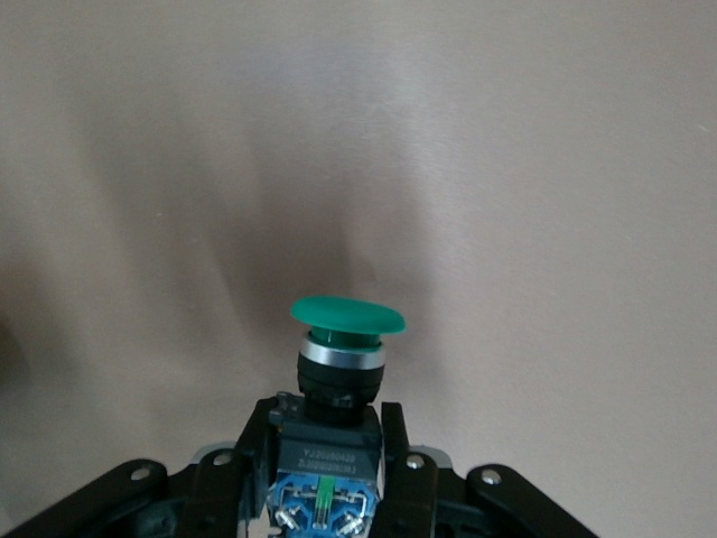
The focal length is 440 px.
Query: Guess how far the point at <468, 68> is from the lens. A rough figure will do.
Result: ~0.17 metres
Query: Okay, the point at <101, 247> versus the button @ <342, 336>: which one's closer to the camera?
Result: The button @ <342, 336>
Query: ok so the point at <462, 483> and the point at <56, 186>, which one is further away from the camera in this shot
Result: The point at <56, 186>
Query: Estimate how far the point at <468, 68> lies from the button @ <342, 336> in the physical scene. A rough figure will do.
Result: ~0.12 metres
